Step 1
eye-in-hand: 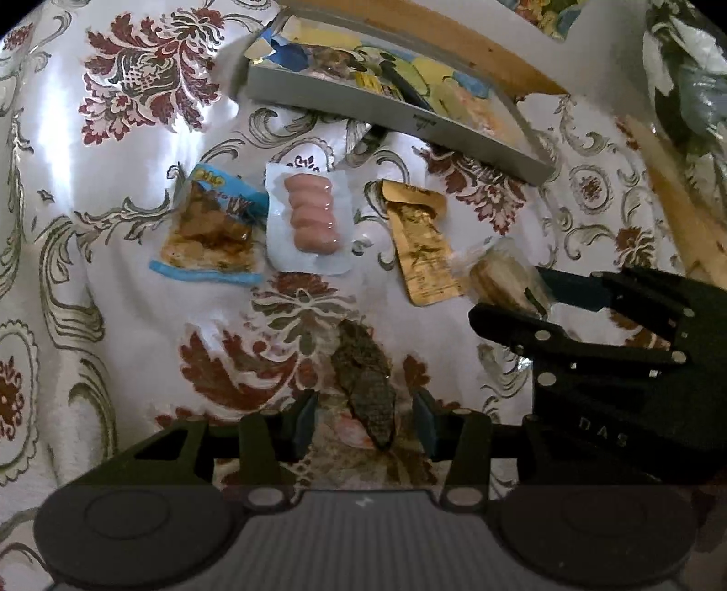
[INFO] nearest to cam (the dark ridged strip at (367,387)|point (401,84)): the dark ridged strip at (367,387)
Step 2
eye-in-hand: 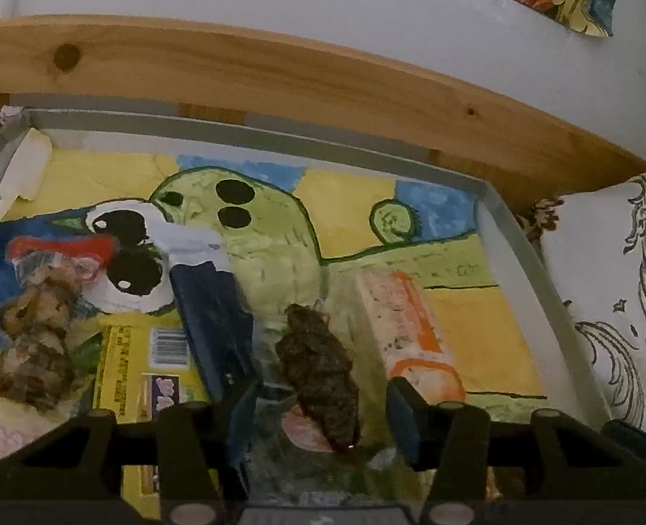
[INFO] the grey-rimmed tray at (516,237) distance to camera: 286 millimeters
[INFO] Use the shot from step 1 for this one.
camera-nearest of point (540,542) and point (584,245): point (540,542)
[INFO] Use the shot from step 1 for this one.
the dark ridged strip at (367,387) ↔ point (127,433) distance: 112 millimeters
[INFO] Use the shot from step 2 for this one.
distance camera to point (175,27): 240 millimeters
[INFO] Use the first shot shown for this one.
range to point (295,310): 205 millimeters
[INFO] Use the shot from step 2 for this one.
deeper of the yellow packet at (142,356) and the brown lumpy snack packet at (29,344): the yellow packet
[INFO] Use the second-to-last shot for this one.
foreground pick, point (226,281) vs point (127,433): point (127,433)
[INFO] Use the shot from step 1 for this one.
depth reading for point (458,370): 216 millimeters
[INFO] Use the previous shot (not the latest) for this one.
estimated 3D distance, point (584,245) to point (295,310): 342 millimeters
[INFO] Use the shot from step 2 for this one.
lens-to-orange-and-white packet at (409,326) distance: 197 millimeters
